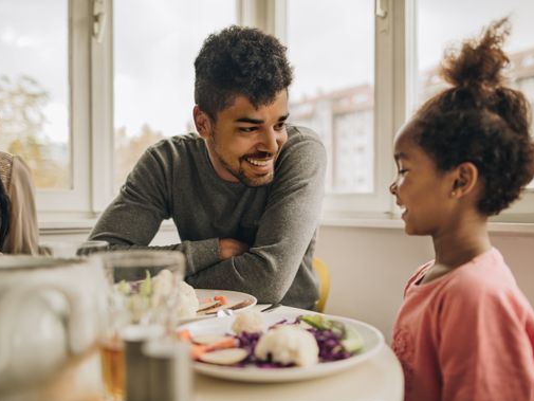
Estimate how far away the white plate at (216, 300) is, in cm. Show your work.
Opposite edges: (181, 320), (257, 302)
Actual size ≈ 21.2 cm
Size in pixels = √((257 - 181)² + (320 - 302)²) = 78 px
Focal length ≈ 450 px
Depth = focal length × actual size / size in pixels = 450 × 21.2 / 78 = 122.3 cm
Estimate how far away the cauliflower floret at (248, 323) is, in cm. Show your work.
Opposite edges: (231, 326), (265, 324)
Actual size ≈ 6.2 cm
Size in pixels = √((265 - 231)² + (326 - 324)²) = 34 px
Depth = focal length × actual size / size in pixels = 450 × 6.2 / 34 = 82.1 cm
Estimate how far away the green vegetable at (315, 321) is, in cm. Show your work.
Opposite edges: (299, 315), (331, 330)
Actual size ≈ 6.5 cm
Size in pixels = √((331 - 299)² + (330 - 315)²) = 35 px
Depth = focal length × actual size / size in pixels = 450 × 6.5 / 35 = 83.6 cm
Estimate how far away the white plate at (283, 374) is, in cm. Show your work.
Opposite edges: (192, 362), (383, 335)
Actual size ≈ 25.9 cm
Size in pixels = √((383 - 192)² + (362 - 335)²) = 193 px
Depth = focal length × actual size / size in pixels = 450 × 25.9 / 193 = 60.4 cm
